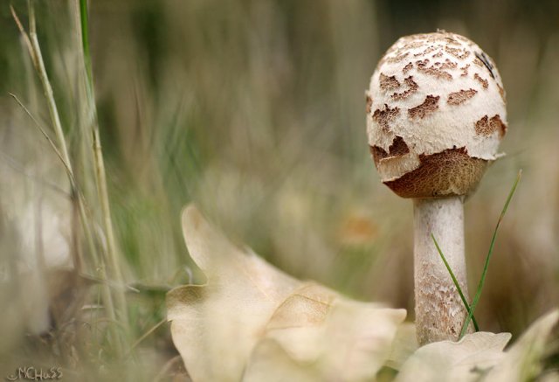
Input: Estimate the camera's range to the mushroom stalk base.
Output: 13.9 in.
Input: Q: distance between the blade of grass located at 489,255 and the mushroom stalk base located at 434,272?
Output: 1.4 in.
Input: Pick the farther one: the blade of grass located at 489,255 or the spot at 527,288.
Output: The spot at 527,288.
